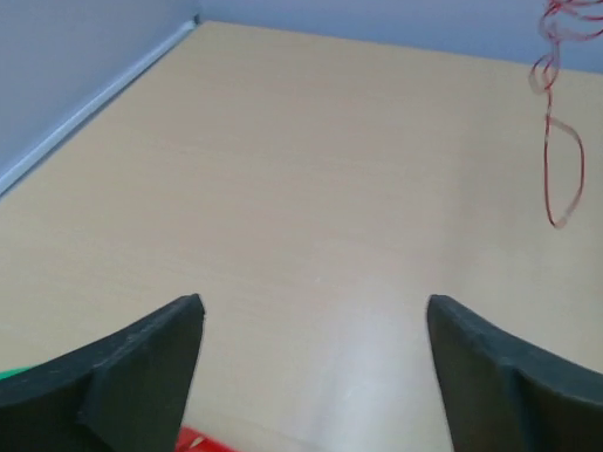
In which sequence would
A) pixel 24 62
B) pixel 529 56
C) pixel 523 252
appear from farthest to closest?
1. pixel 529 56
2. pixel 24 62
3. pixel 523 252

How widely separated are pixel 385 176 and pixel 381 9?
33.5cm

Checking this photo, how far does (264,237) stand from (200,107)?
254 millimetres

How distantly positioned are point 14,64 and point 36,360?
351mm

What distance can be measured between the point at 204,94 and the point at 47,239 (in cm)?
28.6

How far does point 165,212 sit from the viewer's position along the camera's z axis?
19.27 inches

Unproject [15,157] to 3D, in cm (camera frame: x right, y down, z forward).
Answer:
(-33.8, -8.0, 56.8)

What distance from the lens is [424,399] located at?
0.09 meters

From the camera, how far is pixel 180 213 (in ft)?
1.60

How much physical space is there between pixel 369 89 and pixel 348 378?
42.0cm

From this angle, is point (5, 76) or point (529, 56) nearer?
point (5, 76)

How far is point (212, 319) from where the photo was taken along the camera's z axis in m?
0.12

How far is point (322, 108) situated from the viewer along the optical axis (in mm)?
606

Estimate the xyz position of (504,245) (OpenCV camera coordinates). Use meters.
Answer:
(0.196, 0.019, 0.429)

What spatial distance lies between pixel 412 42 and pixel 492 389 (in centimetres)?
73.0

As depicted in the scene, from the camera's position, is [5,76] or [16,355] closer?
[16,355]

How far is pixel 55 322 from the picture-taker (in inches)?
15.89

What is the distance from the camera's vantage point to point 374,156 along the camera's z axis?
0.53 m

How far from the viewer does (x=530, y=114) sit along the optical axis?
57.4cm

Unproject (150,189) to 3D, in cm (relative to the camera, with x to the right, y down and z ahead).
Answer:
(-16.5, -4.0, 51.6)

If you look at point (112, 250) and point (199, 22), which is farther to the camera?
point (199, 22)

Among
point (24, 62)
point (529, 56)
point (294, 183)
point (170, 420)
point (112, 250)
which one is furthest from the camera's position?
point (529, 56)

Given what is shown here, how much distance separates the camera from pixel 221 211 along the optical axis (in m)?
0.49
